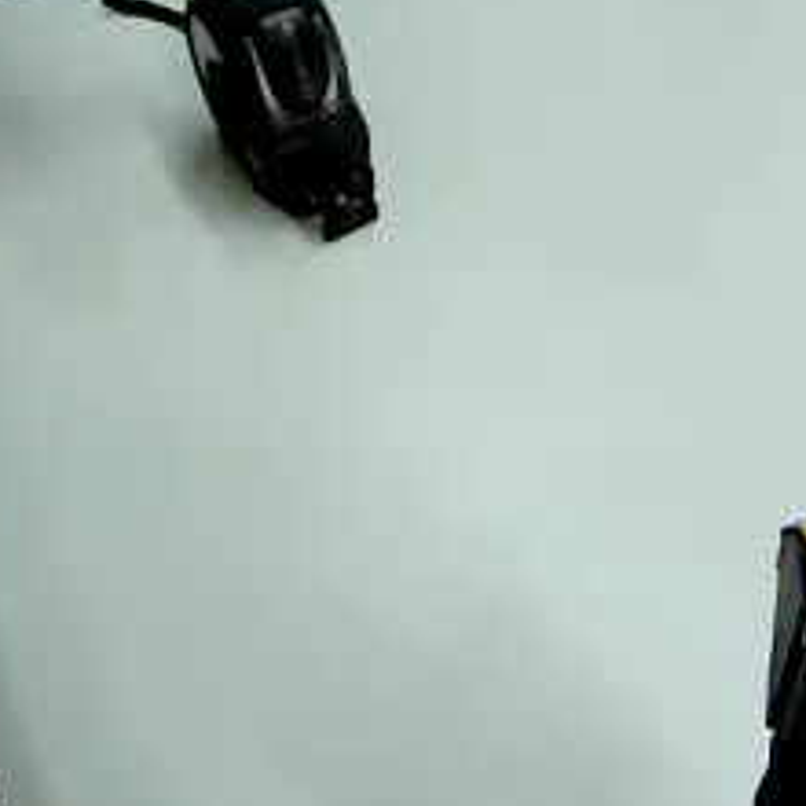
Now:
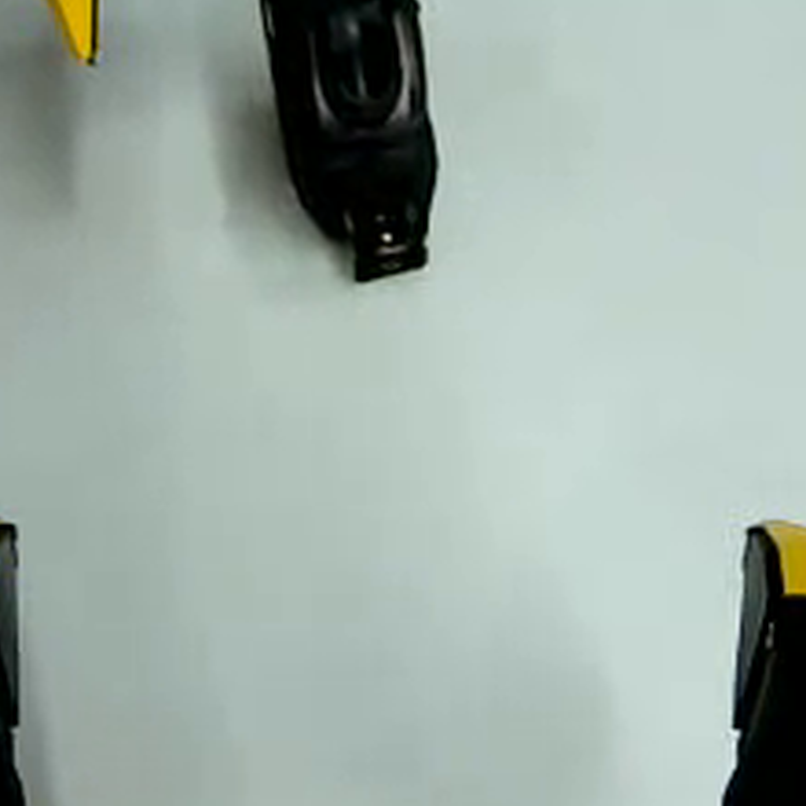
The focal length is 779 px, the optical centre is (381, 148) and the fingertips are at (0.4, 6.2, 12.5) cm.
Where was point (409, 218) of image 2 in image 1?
[356, 183]
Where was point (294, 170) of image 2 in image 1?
[247, 166]
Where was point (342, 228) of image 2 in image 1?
[304, 203]
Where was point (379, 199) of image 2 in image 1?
[328, 173]
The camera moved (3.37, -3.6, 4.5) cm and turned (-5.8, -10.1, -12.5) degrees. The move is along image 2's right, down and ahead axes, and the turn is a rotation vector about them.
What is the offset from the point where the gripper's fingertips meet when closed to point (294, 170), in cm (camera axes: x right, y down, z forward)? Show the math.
Match in image 1: (247, 166)
Lens distortion: small
Without the rotation = (247, 166) rotated by (5.8, 10.1, 12.5) degrees = (392, 73)
Parallax in x = 392 − 294 = 98 px
Pixels from centre = 392 − 381 = 11 px
Depth = (focal length × move right − pixels from centre × move ahead) ÷ parallax = (779 × 3.37 − 11 × 4.5) ÷ 98 = (2625.23 − 49.5) ÷ 98 = 2575.73 ÷ 98 = 26.3 cm
Right of the camera = (x − centre x) × depth ÷ focal length = (294 − 381) × 26.3 ÷ 779 = -2.9 cm
Down from the camera = (y − centre y) × depth ÷ focal length = (170 − 148) × 26.3 ÷ 779 = 0.7 cm
From the fingertips = (right, down, depth) − fingertips = (-2.9, 0.7, 26.3) − (0.4, 6.2, 12.5) = (-3.3, -5.5, 13.8) cm
Between the fingers? no
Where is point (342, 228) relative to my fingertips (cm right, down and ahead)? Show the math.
Match in image 1: (304, 203)
Lens distortion: small
Without the rotation = (304, 203) rotated by (5.8, 10.1, 12.5) degrees = (439, 121)
Parallax in y = 121 − 228 = -107 px
Pixels from centre = 121 − 148 = -27 px
Depth = (focal length × move down − pixels from centre × move ahead) ÷ parallax = (779 × (-3.6) − (-27) × 4.5) ÷ (-107) = (-2804.4 − (-121.5)) ÷ (-107) = -2682.9 ÷ (-107) = 25.1 cm
Right of the camera = (x − centre x) × depth ÷ focal length = (342 − 381) × 25.1 ÷ 779 = -1.3 cm
Down from the camera = (y − centre y) × depth ÷ focal length = (228 − 148) × 25.1 ÷ 779 = 2.6 cm
From the fingertips = (right, down, depth) − fingertips = (-1.3, 2.6, 25.1) − (0.4, 6.2, 12.5) = (-1.7, -3.6, 12.6) cm
Between the fingers? no
